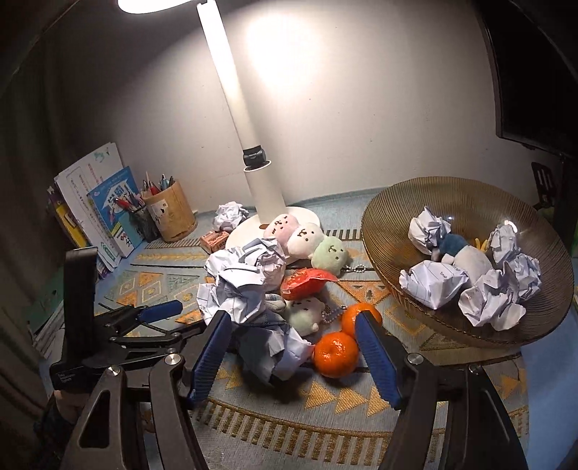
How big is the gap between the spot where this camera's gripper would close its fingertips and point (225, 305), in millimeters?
54

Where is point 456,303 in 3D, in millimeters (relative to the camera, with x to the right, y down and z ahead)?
(174, 50, 184)

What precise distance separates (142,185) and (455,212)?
711 millimetres

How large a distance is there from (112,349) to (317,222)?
312 mm

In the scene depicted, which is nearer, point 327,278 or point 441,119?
point 327,278

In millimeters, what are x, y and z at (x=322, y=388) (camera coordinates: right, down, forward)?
(27, 116, 170)

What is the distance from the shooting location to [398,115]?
267mm

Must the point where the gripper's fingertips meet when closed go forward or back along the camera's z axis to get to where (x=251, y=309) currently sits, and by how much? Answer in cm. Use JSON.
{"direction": "forward", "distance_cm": 2.1}

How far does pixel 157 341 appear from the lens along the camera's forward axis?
14.7cm

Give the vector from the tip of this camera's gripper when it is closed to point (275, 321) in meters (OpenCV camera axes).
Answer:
(-0.014, 0.015, 0.040)

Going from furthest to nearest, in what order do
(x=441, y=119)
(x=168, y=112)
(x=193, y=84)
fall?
(x=168, y=112) → (x=193, y=84) → (x=441, y=119)

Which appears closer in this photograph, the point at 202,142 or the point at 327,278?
the point at 327,278

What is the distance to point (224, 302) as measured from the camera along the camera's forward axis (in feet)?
0.511

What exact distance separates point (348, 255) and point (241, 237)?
178 millimetres

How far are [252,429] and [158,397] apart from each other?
146 millimetres

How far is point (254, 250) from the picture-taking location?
250 mm

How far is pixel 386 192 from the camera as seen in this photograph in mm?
264

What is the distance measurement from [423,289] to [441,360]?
7.5cm

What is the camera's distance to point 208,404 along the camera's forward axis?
17.4cm

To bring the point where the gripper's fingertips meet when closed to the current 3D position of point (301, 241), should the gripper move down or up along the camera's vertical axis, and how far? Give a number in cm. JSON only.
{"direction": "up", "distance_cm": 5.5}

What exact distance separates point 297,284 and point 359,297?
0.085 metres

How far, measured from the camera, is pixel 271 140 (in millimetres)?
353

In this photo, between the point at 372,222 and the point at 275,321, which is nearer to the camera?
the point at 275,321

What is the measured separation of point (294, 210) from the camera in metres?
0.389

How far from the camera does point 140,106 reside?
0.343m

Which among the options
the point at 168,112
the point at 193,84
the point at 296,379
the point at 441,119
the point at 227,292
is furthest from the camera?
the point at 168,112

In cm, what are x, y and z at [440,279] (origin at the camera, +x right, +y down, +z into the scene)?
(14.6, 2.2, 18.2)
